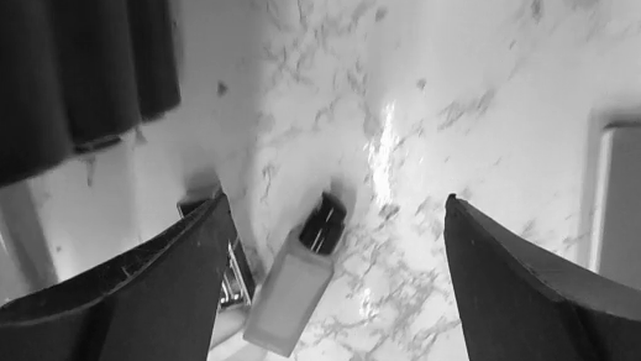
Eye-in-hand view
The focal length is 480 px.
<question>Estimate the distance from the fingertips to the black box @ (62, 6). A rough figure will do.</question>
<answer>~11 cm</answer>
